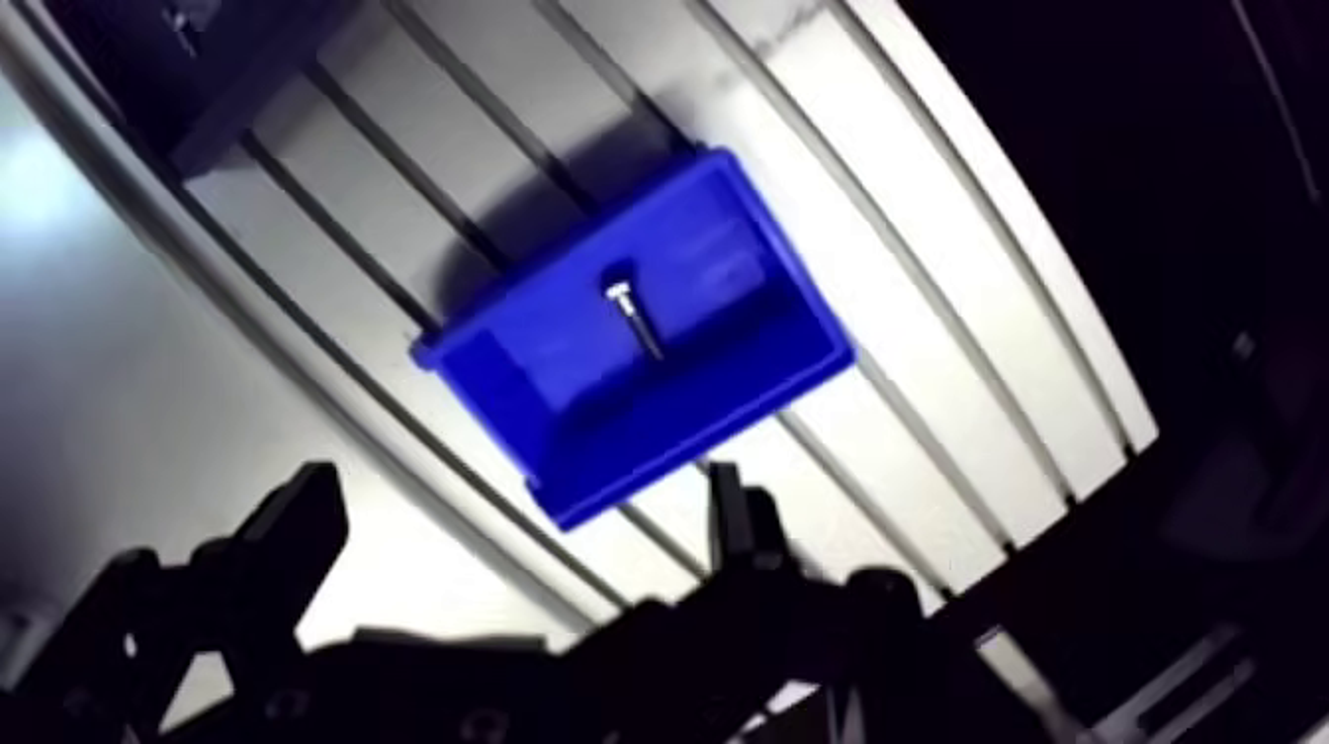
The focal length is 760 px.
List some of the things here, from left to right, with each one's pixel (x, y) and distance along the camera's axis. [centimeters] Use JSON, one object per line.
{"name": "dark plastic bin", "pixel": [186, 78], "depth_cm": 30.3}
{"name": "blue plastic bin", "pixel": [550, 369], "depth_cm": 37.8}
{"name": "silver metal bolt", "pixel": [620, 293], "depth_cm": 34.5}

